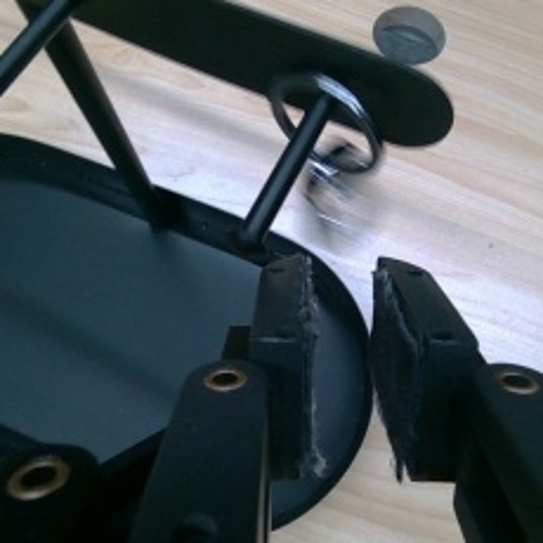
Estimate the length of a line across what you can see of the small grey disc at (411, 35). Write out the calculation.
Physical span ≈ 4.8 cm
Endpoints: (374, 35), (445, 35)
Span in the image = 445 − 374 = 71 px
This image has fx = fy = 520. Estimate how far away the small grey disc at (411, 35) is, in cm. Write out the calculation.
Depth = focal length × physical span ÷ span in the image = 520 × 4.8 ÷ 71 = 35.2 cm
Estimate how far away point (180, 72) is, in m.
0.335
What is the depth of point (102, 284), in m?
0.289
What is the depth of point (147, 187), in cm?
25.8
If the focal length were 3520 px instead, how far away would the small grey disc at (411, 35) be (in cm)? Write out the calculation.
Depth = focal length × physical span ÷ span in the image = 3520 × 4.8 ÷ 71 = 238.0 cm
